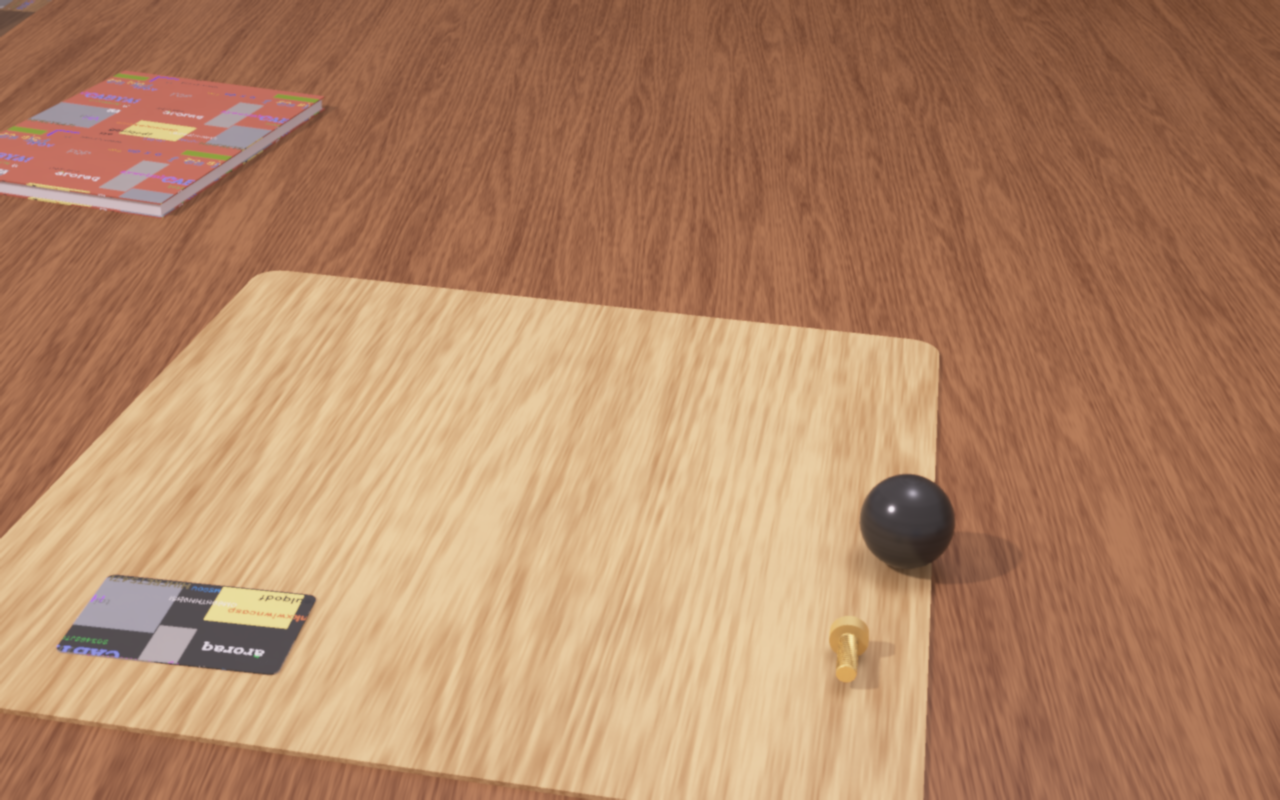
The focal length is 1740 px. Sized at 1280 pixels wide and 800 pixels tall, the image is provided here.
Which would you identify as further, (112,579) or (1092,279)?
(1092,279)

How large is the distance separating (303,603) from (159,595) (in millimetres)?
57

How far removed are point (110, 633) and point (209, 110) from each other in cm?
63.0

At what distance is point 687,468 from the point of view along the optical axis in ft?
2.624

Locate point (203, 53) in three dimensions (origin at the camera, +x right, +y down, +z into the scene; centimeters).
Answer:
(-34.5, -27.4, 137.1)

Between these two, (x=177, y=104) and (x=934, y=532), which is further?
(x=177, y=104)

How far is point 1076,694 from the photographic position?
660 millimetres

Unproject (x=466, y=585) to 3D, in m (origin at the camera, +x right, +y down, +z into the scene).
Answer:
(-0.070, 0.075, 0.704)

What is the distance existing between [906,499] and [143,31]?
942 millimetres

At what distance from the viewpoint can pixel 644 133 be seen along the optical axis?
1.241 m

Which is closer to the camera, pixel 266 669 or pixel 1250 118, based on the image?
pixel 266 669

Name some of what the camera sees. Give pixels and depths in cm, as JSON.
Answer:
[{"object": "card", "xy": [189, 624], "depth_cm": 67.0}, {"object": "bolt", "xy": [848, 645], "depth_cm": 65.9}]

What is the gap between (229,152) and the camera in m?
1.136

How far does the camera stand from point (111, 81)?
126.2 centimetres

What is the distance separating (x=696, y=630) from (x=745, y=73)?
0.791 m

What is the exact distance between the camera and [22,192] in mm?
1074

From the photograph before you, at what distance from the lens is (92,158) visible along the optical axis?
1.114 m

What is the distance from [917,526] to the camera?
707 mm
